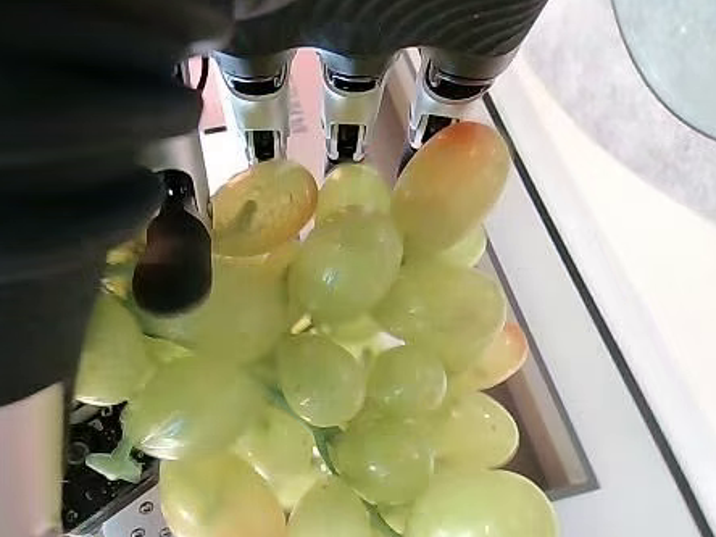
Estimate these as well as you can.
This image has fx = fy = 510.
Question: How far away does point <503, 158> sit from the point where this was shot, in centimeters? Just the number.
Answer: 12.0

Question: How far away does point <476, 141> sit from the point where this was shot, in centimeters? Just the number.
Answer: 11.5

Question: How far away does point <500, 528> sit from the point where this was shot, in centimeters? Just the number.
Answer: 8.9

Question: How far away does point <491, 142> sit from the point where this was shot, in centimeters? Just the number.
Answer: 11.8

